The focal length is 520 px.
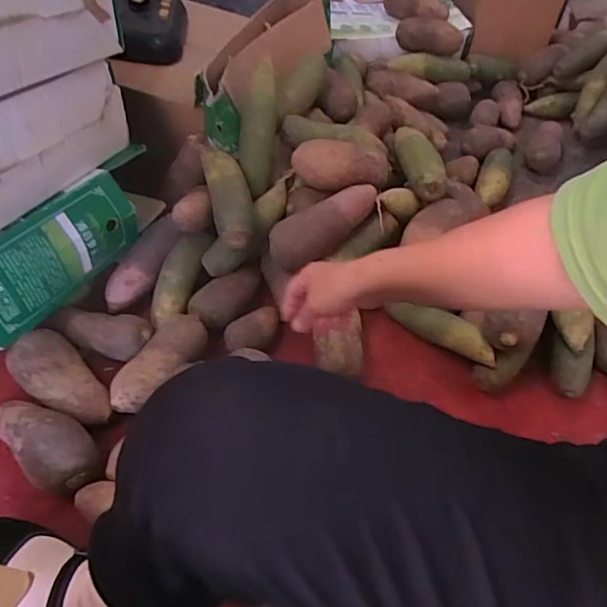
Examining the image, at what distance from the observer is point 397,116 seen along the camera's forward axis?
40.27 inches

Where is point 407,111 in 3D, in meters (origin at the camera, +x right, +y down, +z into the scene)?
(0.206, -0.382, 1.028)

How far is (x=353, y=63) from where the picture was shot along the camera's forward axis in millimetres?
1112

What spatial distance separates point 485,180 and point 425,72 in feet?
1.035

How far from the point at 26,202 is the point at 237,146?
12.93 inches

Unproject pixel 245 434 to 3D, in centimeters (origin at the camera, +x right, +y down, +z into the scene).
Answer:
(-2.6, 5.9, 23.3)

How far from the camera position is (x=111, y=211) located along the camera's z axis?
2.498ft

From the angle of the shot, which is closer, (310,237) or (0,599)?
(0,599)

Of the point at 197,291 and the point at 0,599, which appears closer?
the point at 0,599

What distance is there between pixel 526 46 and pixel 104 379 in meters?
1.302

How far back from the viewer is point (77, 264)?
28.92 inches

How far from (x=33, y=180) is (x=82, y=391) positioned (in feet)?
0.927

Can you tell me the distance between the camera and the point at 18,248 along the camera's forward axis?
26.23 inches

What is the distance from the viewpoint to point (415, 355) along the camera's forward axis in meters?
0.761

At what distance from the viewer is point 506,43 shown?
4.219ft

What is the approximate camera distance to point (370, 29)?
3.910 feet

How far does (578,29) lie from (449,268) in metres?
1.309

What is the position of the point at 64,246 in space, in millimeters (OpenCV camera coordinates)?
(-331, -79, 716)

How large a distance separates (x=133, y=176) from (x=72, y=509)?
580 mm

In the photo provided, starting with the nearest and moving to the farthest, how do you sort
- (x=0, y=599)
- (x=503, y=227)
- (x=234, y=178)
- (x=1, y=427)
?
(x=0, y=599) → (x=503, y=227) → (x=1, y=427) → (x=234, y=178)

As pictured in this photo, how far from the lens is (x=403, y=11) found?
46.71 inches

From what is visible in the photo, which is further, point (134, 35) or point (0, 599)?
point (134, 35)

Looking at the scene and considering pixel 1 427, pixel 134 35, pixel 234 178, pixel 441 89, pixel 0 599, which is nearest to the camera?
pixel 0 599
